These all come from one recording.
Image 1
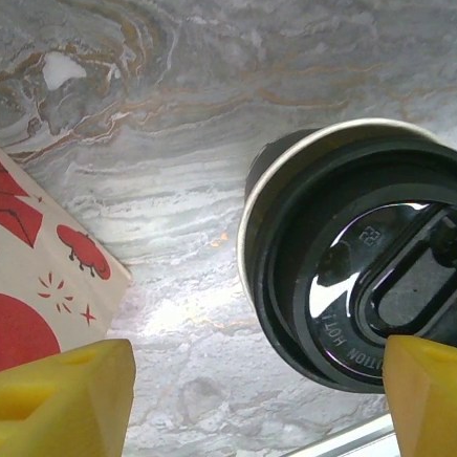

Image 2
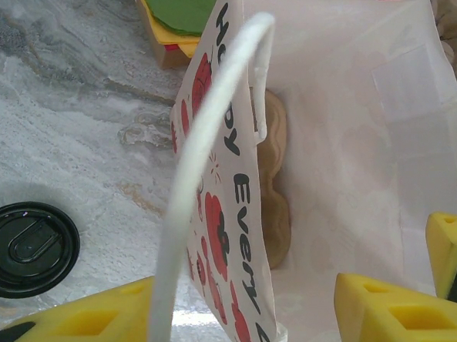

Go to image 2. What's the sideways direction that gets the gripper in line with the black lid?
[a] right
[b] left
[b]
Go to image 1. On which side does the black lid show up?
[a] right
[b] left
[a]
